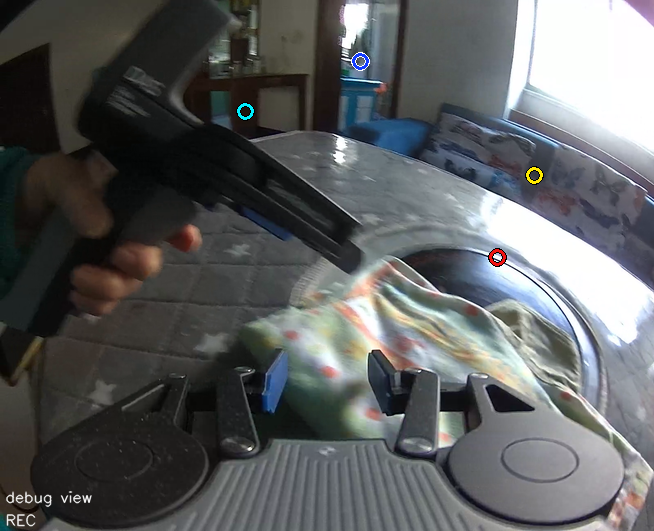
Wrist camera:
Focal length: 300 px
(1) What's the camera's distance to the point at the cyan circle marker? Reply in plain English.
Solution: Measured from the camera, the point at the cyan circle marker is 8.6 feet away.
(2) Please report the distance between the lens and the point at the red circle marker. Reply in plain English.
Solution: From where the picture was taken, the point at the red circle marker is about 1.1 feet away.
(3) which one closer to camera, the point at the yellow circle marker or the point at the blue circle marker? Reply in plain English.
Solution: Of the point at the yellow circle marker and the point at the blue circle marker, the shallower in depth is the point at the yellow circle marker.
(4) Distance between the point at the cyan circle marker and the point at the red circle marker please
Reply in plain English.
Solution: The point at the cyan circle marker and the point at the red circle marker are 10.0 feet apart.
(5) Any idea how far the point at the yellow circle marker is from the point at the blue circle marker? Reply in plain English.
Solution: The point at the blue circle marker lies at a distance from the point at the yellow circle marker of about 10.2 feet.
